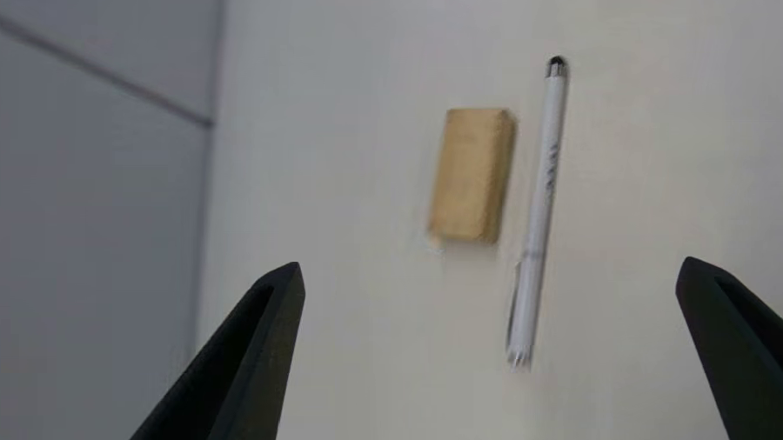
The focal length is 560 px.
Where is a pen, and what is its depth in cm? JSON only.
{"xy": [537, 210], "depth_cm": 26.4}
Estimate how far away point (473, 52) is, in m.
0.289
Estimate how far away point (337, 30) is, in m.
0.329
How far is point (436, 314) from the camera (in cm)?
28.2
